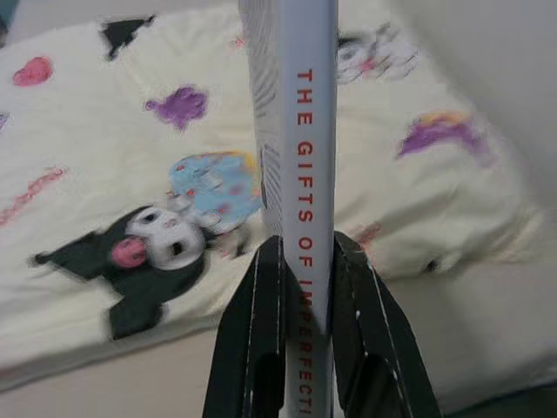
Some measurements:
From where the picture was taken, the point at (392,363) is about 2.6 in away.
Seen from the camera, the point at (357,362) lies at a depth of 2.7 in.
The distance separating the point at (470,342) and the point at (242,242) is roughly 11.6 in.
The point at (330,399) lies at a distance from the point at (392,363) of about 1.9 in.
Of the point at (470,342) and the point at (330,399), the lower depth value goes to the point at (330,399).
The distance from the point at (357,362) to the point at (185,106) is 22.9 in.
